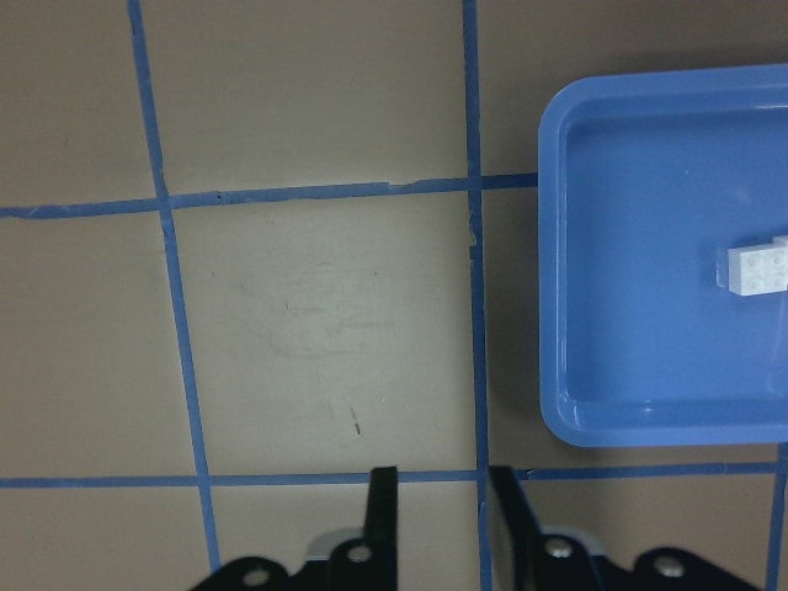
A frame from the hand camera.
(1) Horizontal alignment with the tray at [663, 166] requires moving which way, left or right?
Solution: right
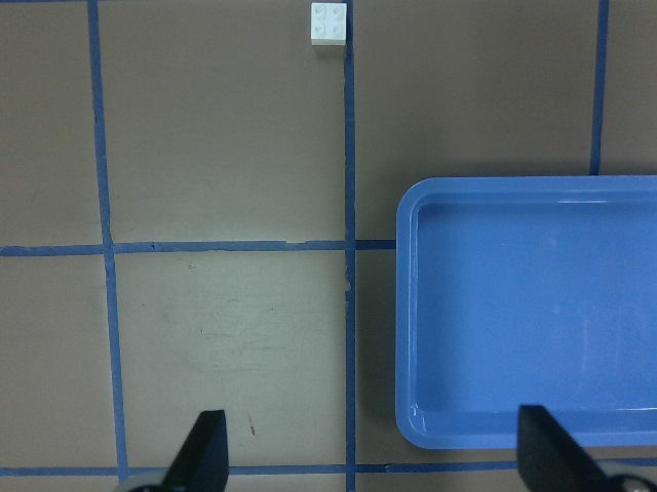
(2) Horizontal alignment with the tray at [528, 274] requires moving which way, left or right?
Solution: right
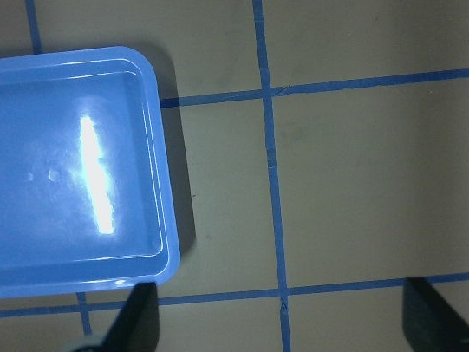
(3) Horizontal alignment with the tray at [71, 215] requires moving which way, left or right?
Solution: left
